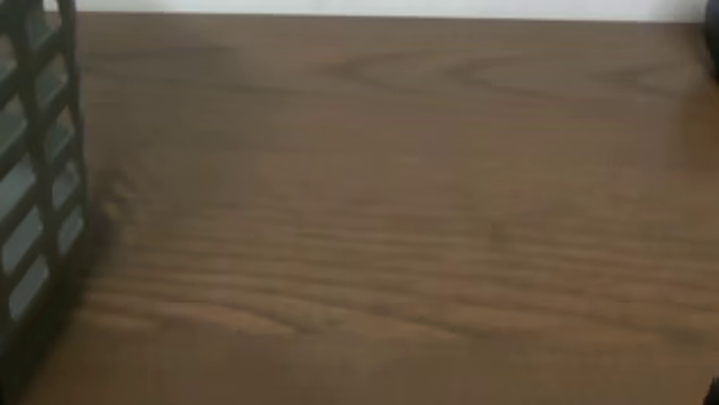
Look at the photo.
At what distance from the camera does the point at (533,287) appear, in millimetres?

357 millimetres

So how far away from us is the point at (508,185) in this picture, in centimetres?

42 centimetres

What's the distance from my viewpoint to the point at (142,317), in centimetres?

34 centimetres

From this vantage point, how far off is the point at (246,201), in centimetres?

41 centimetres

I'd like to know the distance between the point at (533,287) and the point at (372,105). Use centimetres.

19 centimetres

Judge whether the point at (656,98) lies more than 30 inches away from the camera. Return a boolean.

False

